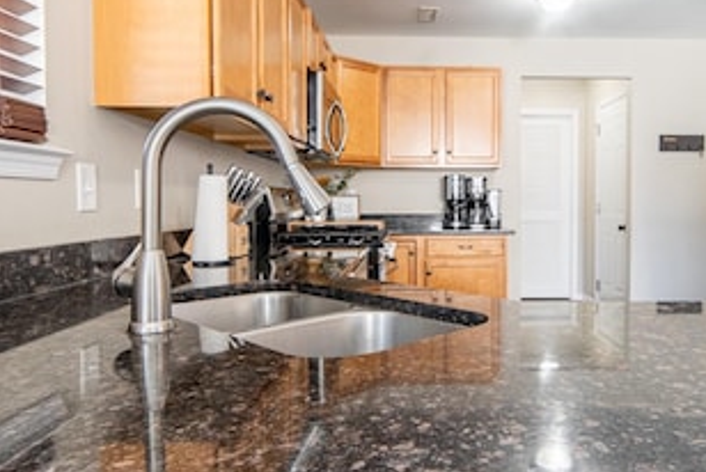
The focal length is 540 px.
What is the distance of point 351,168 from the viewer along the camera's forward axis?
423cm

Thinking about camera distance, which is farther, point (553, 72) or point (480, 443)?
point (553, 72)

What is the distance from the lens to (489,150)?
398 centimetres

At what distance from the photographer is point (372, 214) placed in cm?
439

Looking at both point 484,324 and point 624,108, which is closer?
point 484,324

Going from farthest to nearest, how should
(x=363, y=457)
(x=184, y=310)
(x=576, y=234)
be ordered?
(x=576, y=234) → (x=184, y=310) → (x=363, y=457)

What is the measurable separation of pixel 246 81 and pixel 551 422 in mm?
1469

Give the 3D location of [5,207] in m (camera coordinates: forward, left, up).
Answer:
(1.24, 0.69, 0.07)

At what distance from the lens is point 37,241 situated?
132cm

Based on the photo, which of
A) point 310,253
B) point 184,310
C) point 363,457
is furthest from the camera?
point 310,253

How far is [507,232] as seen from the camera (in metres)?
3.74

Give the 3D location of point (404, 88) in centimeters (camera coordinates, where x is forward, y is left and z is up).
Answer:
(398, -42, 112)

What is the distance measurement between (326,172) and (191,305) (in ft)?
9.79

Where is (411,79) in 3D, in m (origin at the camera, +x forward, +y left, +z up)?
(3.97, -0.47, 1.19)

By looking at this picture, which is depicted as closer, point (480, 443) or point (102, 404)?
point (480, 443)

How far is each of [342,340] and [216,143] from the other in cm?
150

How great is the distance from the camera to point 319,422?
1.64ft

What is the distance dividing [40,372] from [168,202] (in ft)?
4.41

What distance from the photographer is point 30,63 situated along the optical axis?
1.28 metres

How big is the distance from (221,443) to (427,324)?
0.71 m

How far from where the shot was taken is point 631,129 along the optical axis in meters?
4.08

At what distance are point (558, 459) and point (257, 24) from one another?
5.51 feet

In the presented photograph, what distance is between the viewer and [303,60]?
8.31 ft
